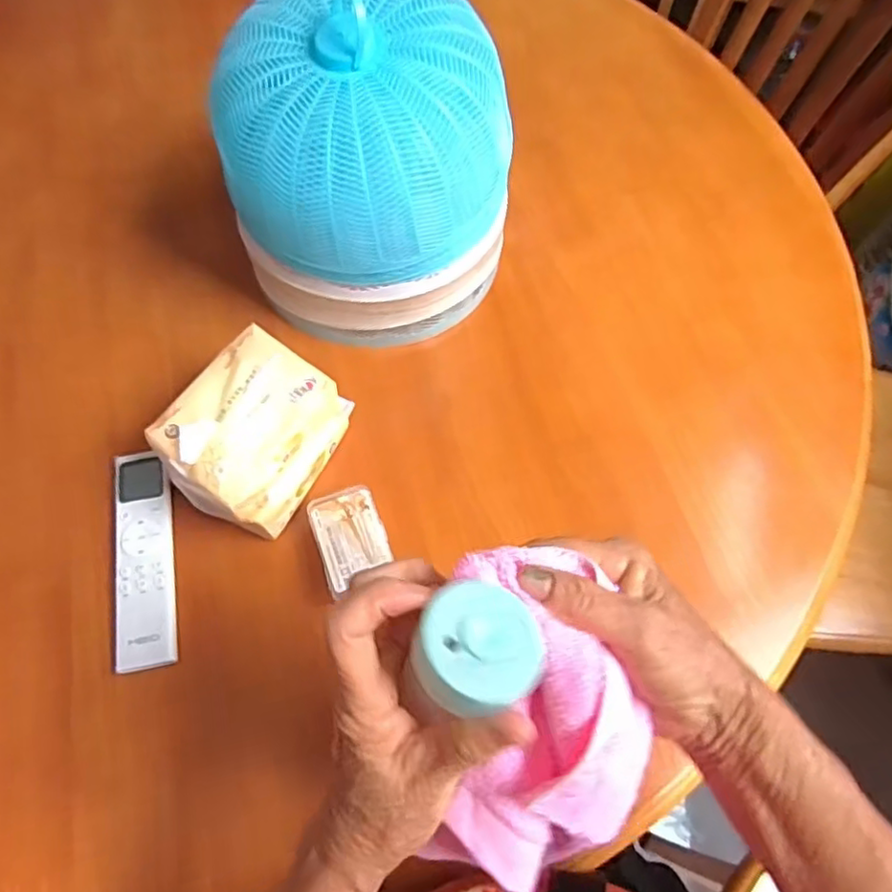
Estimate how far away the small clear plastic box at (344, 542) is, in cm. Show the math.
Opposite edges: (310, 501), (339, 596)
Real span across the line of sight ≈ 8.0 cm
Span in the image = √((339 − 310)² + (596 − 501)²) = 99 px
Focal length ≈ 650 px
Depth = focal length × real span / span in the image = 650 × 8.0 / 99 = 52.5 cm
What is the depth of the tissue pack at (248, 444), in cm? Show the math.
Opposite edges: (304, 359), (196, 508)
Real span across the line of sight ≈ 14.8 cm
Span in the image = √((304 − 196)² + (508 − 359)²) = 184 px
Depth = focal length × real span / span in the image = 650 × 14.8 / 184 = 52.3 cm
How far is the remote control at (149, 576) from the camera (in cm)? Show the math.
Opposite edges: (146, 451), (145, 670)
Real span across the line of sight ≈ 17.6 cm
Span in the image = √((146 − 145)² + (670 − 451)²) = 219 px
Depth = focal length × real span / span in the image = 650 × 17.6 / 219 = 52.2 cm
